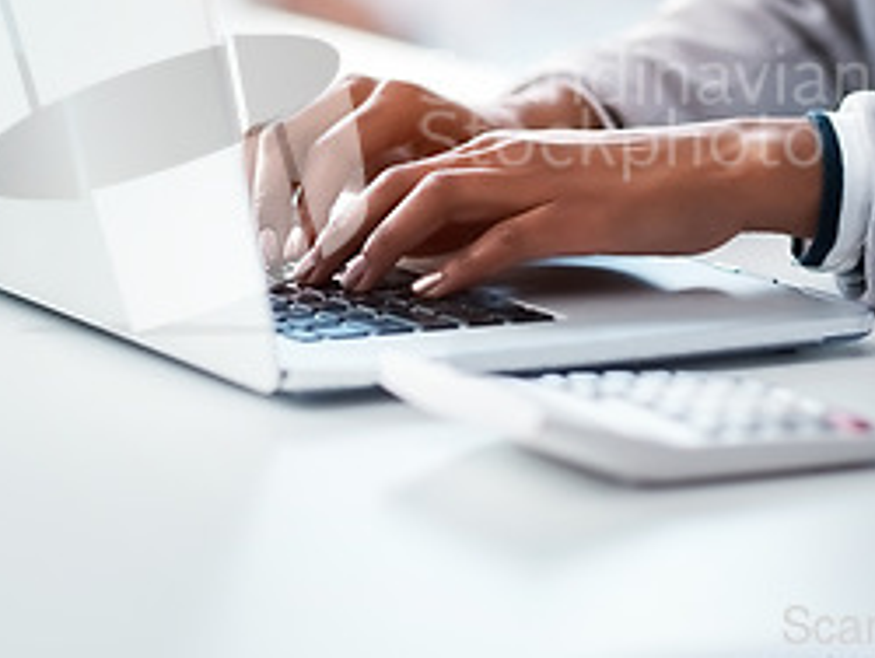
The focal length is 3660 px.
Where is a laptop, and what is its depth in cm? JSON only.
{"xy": [96, 33], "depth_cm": 117.6}
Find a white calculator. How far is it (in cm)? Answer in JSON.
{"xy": [649, 421], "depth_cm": 109.1}
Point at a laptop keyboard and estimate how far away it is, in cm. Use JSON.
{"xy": [390, 313], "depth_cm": 123.9}
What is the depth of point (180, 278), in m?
1.18
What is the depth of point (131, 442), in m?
1.13
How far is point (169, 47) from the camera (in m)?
1.14
